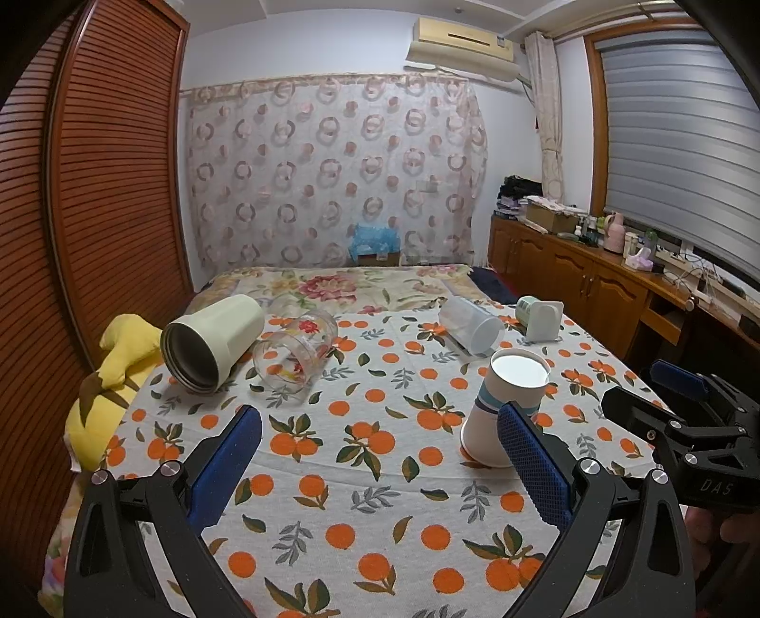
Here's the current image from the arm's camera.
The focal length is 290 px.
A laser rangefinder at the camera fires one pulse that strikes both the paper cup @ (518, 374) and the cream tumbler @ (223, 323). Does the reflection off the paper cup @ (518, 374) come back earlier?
yes
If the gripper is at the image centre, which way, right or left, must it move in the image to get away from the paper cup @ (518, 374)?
left
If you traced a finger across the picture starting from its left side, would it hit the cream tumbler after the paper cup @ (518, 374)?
no
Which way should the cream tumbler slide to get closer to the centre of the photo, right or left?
right
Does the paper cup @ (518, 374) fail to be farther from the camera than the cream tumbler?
yes
